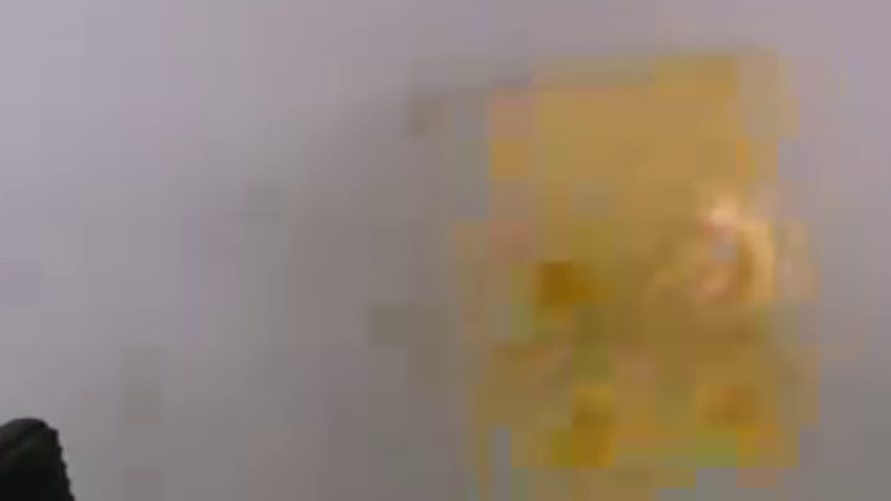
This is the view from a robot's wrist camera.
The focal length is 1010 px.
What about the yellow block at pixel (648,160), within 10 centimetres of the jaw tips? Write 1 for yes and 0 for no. 1
